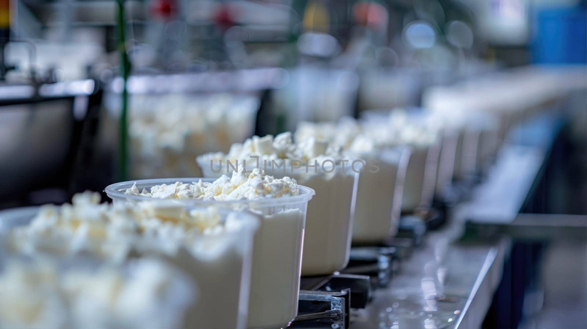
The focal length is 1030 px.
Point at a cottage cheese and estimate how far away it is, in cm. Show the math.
Pixel: (225, 187)
Edge pixels: (126, 193), (297, 183)
Apparent span = √((297 − 126)² + (193 − 183)²) = 171 px
Physical span ≈ 9.7 cm
Depth = focal length × physical span ÷ apparent span = 1030 × 9.7 ÷ 171 = 58.4 cm
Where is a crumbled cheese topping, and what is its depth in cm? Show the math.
Pixel: (116, 229)
Edge pixels: (8, 234), (237, 225)
Apparent span = √((237 − 8)² + (234 − 225)²) = 229 px
Physical span ≈ 10.6 cm
Depth = focal length × physical span ÷ apparent span = 1030 × 10.6 ÷ 229 = 47.7 cm
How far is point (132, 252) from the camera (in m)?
0.467
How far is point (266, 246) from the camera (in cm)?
57.5
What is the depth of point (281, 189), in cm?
58.2
